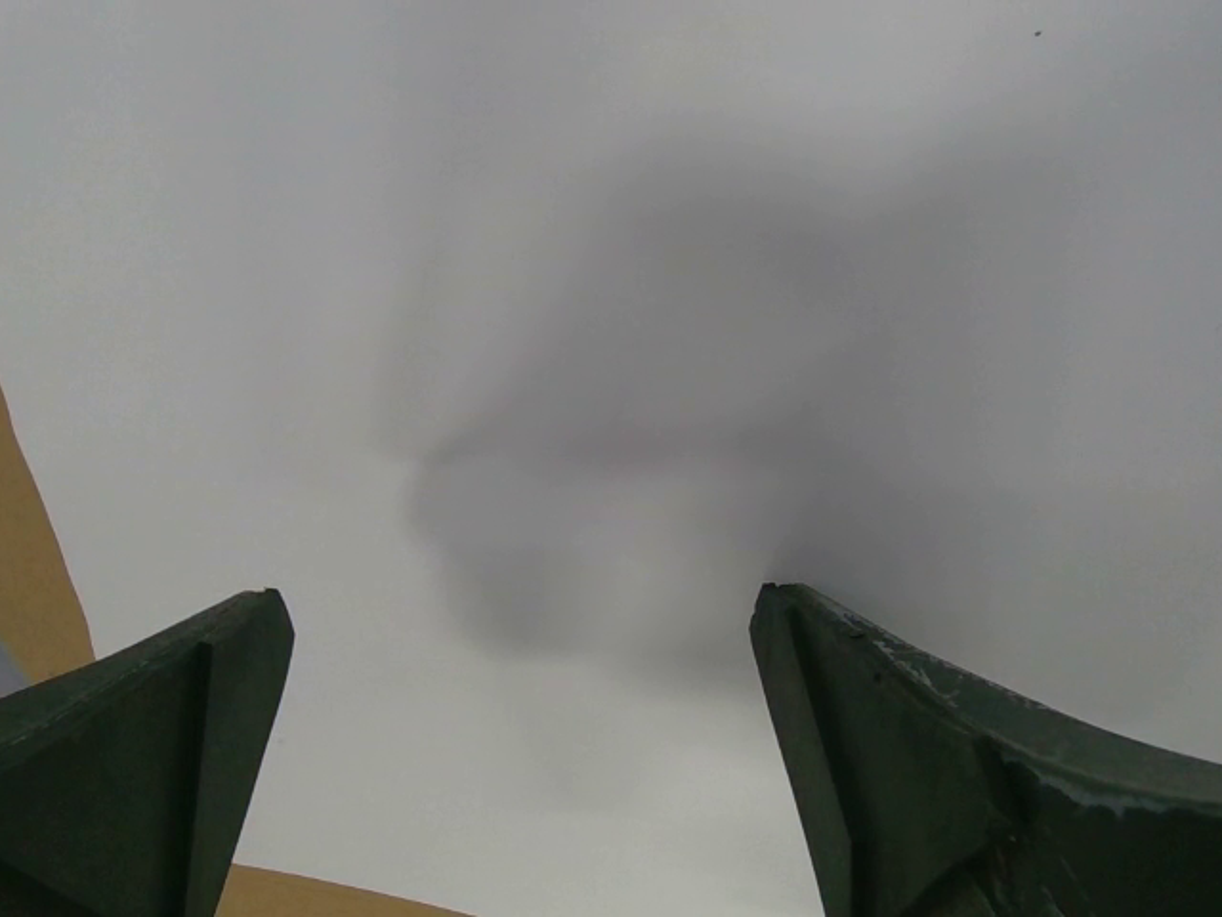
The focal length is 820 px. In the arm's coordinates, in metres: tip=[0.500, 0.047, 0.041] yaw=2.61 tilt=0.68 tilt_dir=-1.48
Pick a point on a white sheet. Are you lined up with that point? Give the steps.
White sheet: at (537, 316)
Where the gripper would land, going straight down: (582, 557)
Offset right in the image ≈ -0.009 m
Offset up in the image ≈ 0.049 m
Image right, in the arm's axes = (cos(yaw), sin(yaw)) = (cos(2.61), sin(2.61)) = (-0.862, 0.507)
Image up, in the arm's axes = (-sin(yaw), cos(yaw)) = (-0.507, -0.862)
Move = offset right × image right + offset up × image up = -0.009 × (-0.862, 0.507) + 0.049 × (-0.507, -0.862) = (-0.017, -0.047) m
Goal = tip + move = (0.500, 0.047) + (-0.017, -0.047) = (0.483, 0.000) m
Length of the move = √((-0.017)² + (-0.047)²) = 0.050 m
Lined up (within 0.02 m)? 0.050 ≥ 0.02, so no
